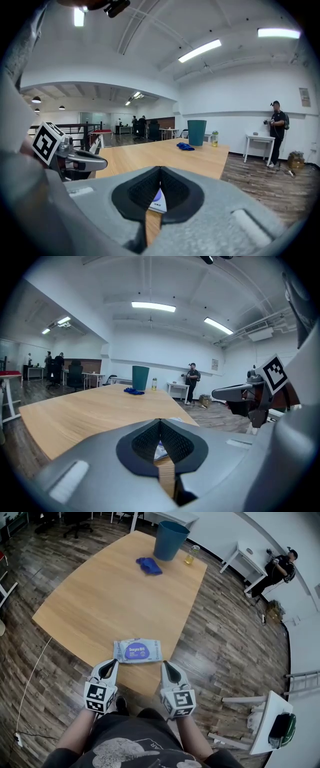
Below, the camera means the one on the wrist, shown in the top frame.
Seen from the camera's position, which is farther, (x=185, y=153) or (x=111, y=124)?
(x=111, y=124)

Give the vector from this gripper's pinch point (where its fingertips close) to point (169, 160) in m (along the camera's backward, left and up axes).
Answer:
(-0.357, -0.064, -0.155)

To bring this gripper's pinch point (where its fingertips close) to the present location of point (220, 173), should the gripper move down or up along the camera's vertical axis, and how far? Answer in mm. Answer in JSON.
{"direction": "down", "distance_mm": 168}

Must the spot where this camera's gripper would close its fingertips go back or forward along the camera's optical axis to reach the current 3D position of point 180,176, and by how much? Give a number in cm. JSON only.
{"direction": "back", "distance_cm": 3.6}

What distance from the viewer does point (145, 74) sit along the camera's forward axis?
234.6 centimetres

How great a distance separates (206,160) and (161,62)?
3.431 meters

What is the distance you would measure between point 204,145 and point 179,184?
87.1 centimetres

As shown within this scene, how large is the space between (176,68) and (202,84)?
1257 mm

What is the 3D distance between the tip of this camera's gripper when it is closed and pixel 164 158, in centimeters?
41.1

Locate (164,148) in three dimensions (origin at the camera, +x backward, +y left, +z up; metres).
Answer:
(-0.703, -0.036, -0.197)

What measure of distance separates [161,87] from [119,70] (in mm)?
1672

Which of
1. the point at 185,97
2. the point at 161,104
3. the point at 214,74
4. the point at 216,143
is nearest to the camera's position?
the point at 216,143

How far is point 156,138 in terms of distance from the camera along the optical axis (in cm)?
317.2

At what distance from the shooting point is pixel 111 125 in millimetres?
4824

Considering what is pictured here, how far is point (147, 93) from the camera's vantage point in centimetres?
260.0

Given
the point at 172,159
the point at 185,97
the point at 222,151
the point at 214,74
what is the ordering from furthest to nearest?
1. the point at 185,97
2. the point at 214,74
3. the point at 222,151
4. the point at 172,159

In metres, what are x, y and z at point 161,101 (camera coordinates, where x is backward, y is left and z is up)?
(-4.662, -0.050, 1.687)

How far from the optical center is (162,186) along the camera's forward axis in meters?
0.091

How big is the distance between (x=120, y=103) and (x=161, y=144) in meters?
5.641

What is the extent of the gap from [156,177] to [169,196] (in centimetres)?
3.0

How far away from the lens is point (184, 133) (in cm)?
262.7

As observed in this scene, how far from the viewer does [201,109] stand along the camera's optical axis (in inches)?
109.36

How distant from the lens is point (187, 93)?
3.193 m

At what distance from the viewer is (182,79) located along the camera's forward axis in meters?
3.118

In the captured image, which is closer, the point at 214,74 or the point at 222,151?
the point at 222,151

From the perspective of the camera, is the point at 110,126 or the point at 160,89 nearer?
the point at 160,89

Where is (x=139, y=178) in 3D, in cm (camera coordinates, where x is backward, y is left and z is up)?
(-6.8, 2.2, -5.2)
